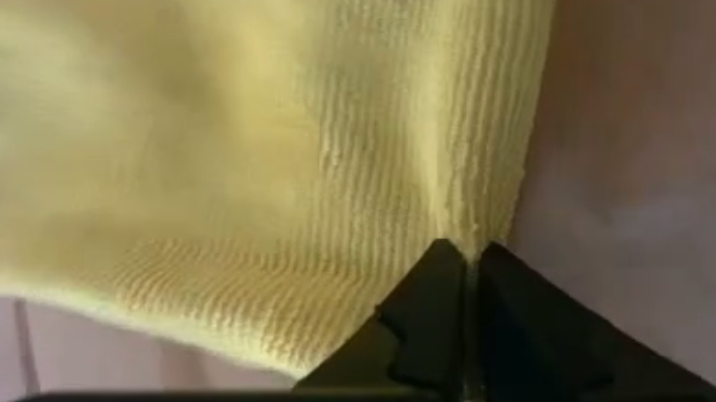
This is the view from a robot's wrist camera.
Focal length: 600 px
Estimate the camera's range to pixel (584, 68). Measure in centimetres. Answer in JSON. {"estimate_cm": 11.8}
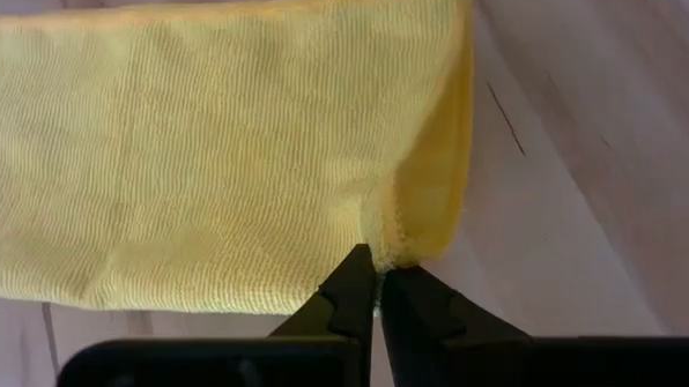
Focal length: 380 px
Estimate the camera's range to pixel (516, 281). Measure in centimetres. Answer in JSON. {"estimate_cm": 13.7}
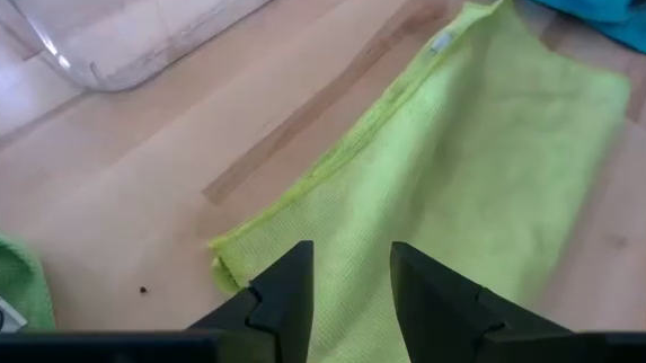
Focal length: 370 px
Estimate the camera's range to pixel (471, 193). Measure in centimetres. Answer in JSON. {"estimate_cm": 22.4}
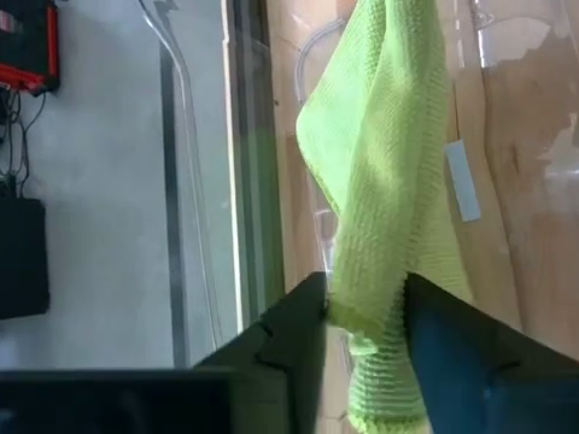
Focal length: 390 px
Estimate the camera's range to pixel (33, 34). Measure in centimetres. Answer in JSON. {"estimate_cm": 207.9}
